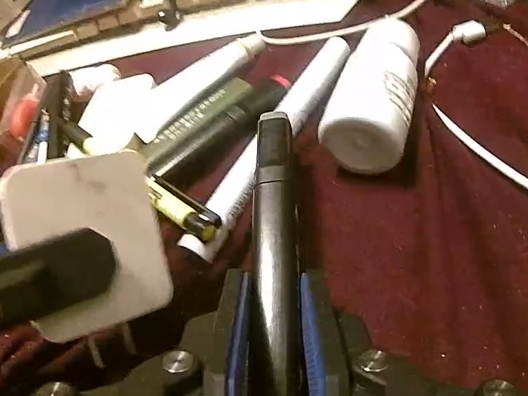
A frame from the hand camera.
[request] If you listed the objects in the order a Hebrew reader scans a line, which comes first, the black marker at (x=273, y=293) or the white bottle at (x=374, y=99)?
[reply] The white bottle
[request] Rebuilding this photo as paper cutout layers, should the white marker at (x=313, y=80) be placed behind the black marker at (x=273, y=293)?
[reply] Yes
[request] From this camera angle, which side of the white bottle at (x=374, y=99) should you search to find the black marker at (x=273, y=293): right or left?
[reply] Left
[request] Suppose a leash fixed at the camera lets a toy go as far as the black marker at (x=273, y=293) at most. Could the toy get to the white marker at (x=313, y=80)?
[reply] No
